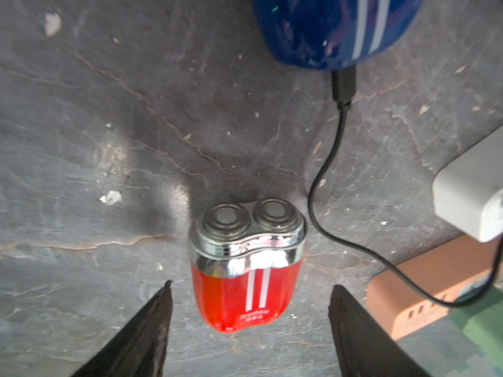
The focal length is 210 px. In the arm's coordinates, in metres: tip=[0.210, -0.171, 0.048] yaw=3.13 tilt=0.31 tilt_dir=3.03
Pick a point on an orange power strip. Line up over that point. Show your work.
Orange power strip: pixel (449, 270)
Where the gripper would land: (249, 299)
Gap right in the image ≈ 0.178 m
Gap up in the image ≈ -0.055 m, ignoring height (the point only appears above the landing spot because of the viewpoint)
Image right, in the arm's axes = (cos(yaw), sin(yaw)) = (cos(3.13), sin(3.13)) = (-1.000, 0.012)
Image up, in the arm's axes = (-sin(yaw), cos(yaw)) = (-0.012, -1.000)
Move = gap right × image right + gap up × image up = 0.178 × (-1.000, 0.012) + (-0.055) × (-0.012, -1.000) = (-0.177, 0.057) m
Goal = tip + move = (0.210, -0.171) + (-0.177, 0.057) = (0.033, -0.114) m
Length of the move = √((-0.177)² + 0.057²) = 0.186 m
Already lined up (within 0.02 m)? 0.186 ≥ 0.02, so no
